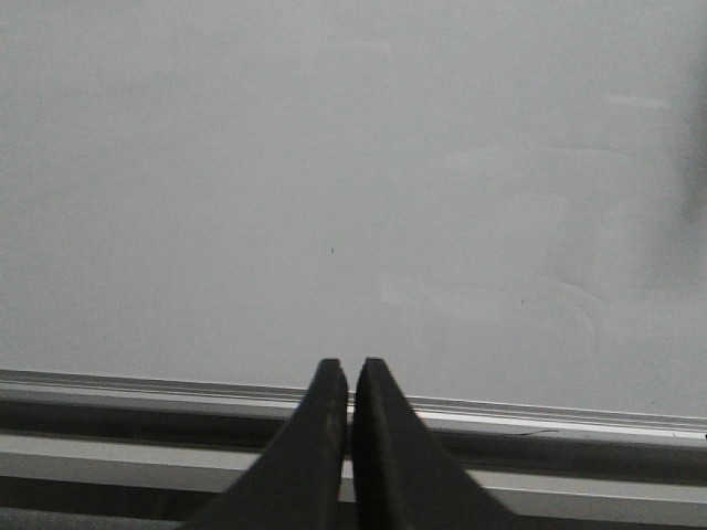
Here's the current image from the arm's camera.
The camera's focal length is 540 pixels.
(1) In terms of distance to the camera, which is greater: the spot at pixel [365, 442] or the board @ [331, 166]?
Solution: The board @ [331, 166].
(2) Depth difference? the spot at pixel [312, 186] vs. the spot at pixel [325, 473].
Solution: 0.201m.
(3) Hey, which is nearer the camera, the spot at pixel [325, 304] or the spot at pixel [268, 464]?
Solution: The spot at pixel [268, 464].
